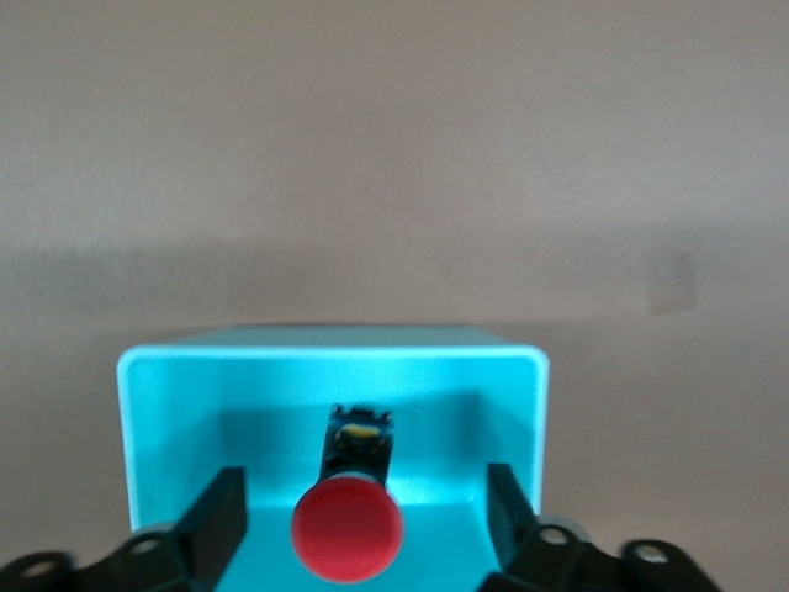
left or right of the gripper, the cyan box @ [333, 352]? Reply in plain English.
To reach the cyan box @ [333, 352], the hand has to go left.
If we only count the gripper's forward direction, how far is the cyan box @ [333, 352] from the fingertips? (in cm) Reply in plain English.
Depth-wise, along the approach, the cyan box @ [333, 352] lies in front of the fingers by 0.8cm.
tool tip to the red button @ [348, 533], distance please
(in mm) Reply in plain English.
The gap from the gripper tips to the red button @ [348, 533] is around 17mm.
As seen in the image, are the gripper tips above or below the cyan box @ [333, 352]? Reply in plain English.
The gripper tips appear below the cyan box @ [333, 352] in the image.
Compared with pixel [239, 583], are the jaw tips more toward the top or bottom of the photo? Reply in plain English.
The jaw tips are closer to the top edge than pixel [239, 583].
